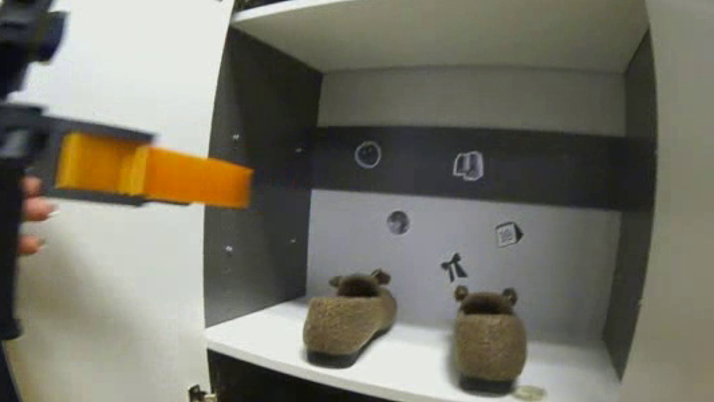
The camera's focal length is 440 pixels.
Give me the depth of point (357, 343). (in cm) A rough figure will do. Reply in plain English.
The distance from the camera to point (357, 343) comes out to 47cm.
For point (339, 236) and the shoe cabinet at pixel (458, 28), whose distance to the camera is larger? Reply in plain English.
Comparing the shoe cabinet at pixel (458, 28) and point (339, 236), the more distant object is point (339, 236).
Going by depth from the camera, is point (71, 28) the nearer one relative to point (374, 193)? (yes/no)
Yes
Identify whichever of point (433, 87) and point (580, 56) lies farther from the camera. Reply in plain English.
Measured from the camera, the farther of point (433, 87) and point (580, 56) is point (433, 87).
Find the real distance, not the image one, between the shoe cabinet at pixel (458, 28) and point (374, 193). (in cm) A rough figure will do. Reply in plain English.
In the real scene, the shoe cabinet at pixel (458, 28) and point (374, 193) are separated by 33cm, point to point.
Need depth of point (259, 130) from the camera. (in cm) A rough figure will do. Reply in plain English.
In camera coordinates, point (259, 130) has a depth of 60cm.
